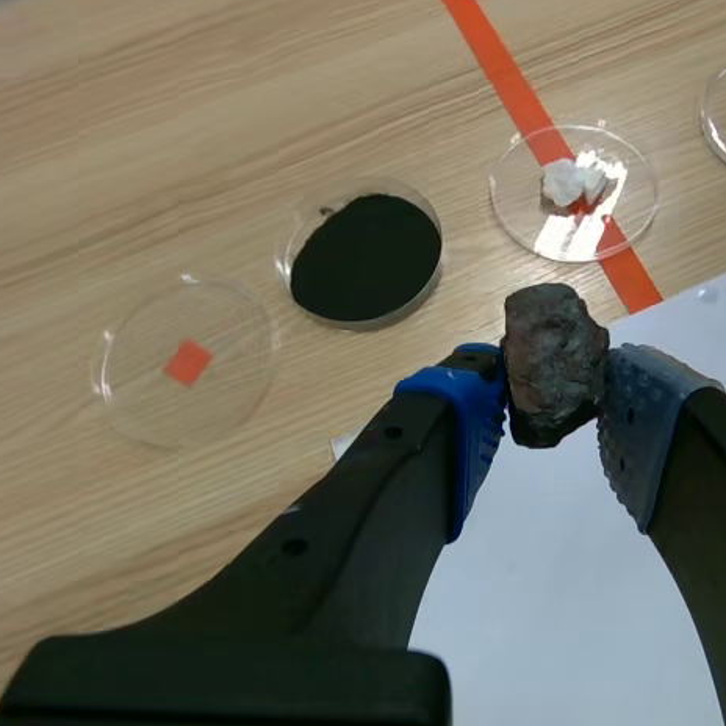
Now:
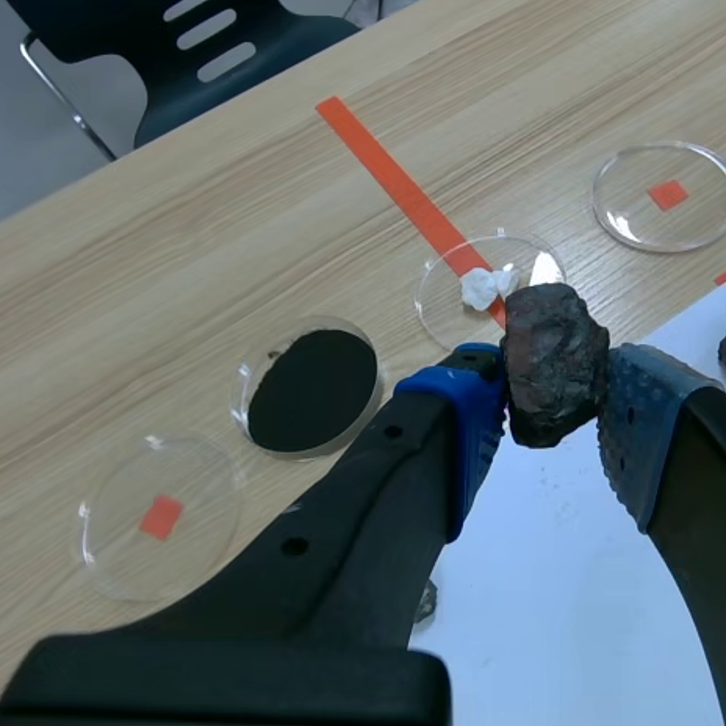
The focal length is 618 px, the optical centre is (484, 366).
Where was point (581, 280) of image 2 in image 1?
[672, 196]
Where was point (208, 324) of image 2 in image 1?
[256, 163]
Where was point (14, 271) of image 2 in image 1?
[39, 59]
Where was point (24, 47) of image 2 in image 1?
out of view
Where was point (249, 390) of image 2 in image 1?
[295, 245]
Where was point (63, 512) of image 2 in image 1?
[78, 341]
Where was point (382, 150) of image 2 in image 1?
[473, 1]
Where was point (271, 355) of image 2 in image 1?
[323, 212]
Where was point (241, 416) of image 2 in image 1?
[285, 272]
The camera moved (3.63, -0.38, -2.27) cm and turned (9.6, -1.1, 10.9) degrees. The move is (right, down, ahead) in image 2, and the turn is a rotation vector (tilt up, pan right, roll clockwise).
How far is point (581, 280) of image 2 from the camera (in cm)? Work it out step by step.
Match in image 1: (672, 196)
Lens distortion: small
Corrected for the turn = (672, 196) rotated by (-9.6, 1.1, -10.9) degrees = (653, 270)
Disparity in x = 653 - 581 = 72 px
Pixels from centre = 653 - 484 = 169 px
Depth = (focal length * move right - pixels from centre * move ahead) / disparity = (618 * 3.63 - 169 * (-2.27)) / 72 = (2243.34 - (-383.63)) / 72 = 2626.97 / 72 = 36.5 cm
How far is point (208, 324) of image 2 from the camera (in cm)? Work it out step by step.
Match in image 1: (256, 163)
Lens distortion: small
Corrected for the turn = (256, 163) rotated by (-9.6, 1.1, -10.9) degrees = (253, 316)
Disparity in x = 253 - 208 = 45 px
Pixels from centre = 253 - 484 = -231 px
Depth = (focal length * move right - pixels from centre * move ahead) / disparity = (618 * 3.63 - (-231) * (-2.27)) / 45 = (2243.34 - 524.37) / 45 = 1718.97 / 45 = 38.2 cm
